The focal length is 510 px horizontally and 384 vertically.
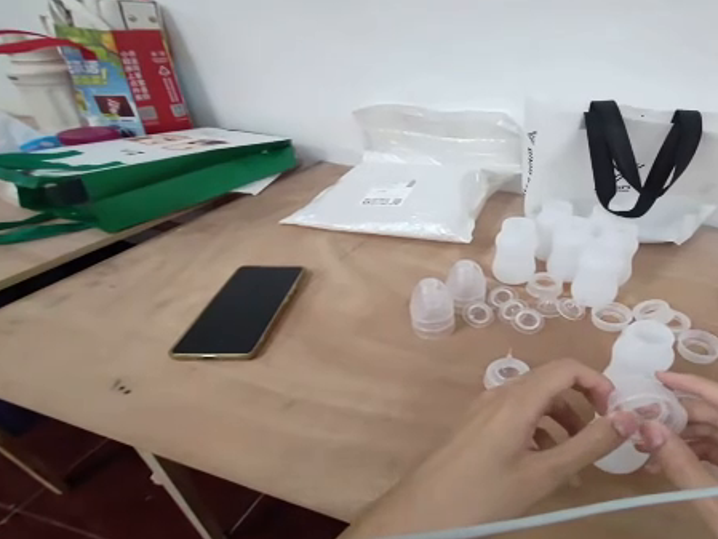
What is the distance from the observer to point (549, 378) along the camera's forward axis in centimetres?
28.2

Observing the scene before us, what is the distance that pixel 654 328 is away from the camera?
378mm

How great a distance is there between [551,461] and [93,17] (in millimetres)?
988

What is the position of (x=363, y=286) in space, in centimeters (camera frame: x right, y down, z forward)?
(0.9, 2.6, 63.5)

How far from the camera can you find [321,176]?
92.5cm

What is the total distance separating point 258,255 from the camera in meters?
0.71

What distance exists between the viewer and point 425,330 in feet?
1.79

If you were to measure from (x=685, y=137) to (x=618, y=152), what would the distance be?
0.275ft

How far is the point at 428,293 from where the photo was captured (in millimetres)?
519

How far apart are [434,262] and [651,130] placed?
339mm

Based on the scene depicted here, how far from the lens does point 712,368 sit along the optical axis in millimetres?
449

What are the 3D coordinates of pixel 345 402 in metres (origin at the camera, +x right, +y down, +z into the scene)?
(-0.006, 0.151, 0.497)

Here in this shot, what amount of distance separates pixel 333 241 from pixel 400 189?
0.13 m

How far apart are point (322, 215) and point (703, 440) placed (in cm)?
58.7

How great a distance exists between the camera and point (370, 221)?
0.71m

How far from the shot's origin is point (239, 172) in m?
0.87

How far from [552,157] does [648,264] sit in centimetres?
23.4

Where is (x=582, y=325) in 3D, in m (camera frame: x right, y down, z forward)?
(0.234, 0.083, 0.520)
